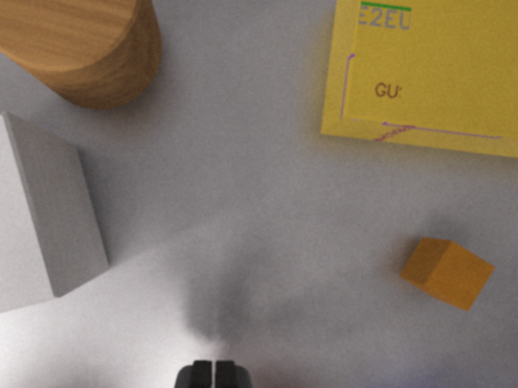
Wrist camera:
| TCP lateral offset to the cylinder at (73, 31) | 44 mm left. |
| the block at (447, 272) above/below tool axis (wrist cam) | 42 mm up. |
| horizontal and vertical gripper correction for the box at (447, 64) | 87 mm right, then 122 mm up. |
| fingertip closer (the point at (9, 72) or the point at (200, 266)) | The point at (200, 266). |
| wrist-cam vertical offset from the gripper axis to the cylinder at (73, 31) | 124 mm up. |
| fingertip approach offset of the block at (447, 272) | 10 mm. |
